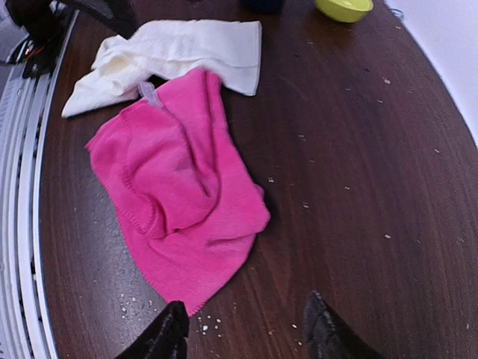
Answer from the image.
Q: Hooking the green bowl at pixel x=340, y=10 and towing it rightward across the picture would take it which way, toward the centre or away from the centre?
A: away from the centre
Q: To drag the green bowl at pixel x=340, y=10 toward the centre of the photo, which way should it be pulled, left or right?
A: left
